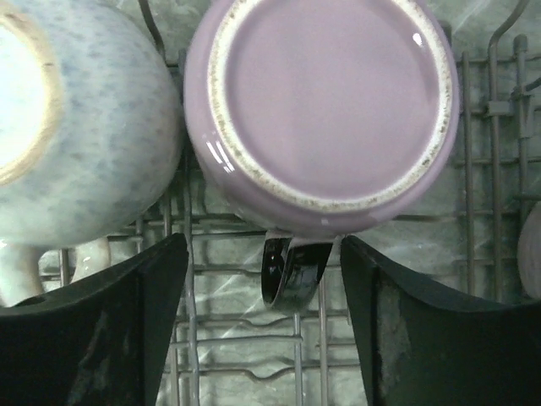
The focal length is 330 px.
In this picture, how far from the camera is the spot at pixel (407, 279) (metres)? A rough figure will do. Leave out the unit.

0.09

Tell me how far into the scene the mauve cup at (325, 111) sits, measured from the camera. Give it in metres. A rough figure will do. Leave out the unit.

0.09

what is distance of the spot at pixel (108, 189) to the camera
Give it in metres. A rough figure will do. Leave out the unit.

0.11

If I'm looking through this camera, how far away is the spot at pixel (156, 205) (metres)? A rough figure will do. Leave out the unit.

0.19

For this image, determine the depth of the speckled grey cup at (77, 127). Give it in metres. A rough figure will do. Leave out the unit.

0.09

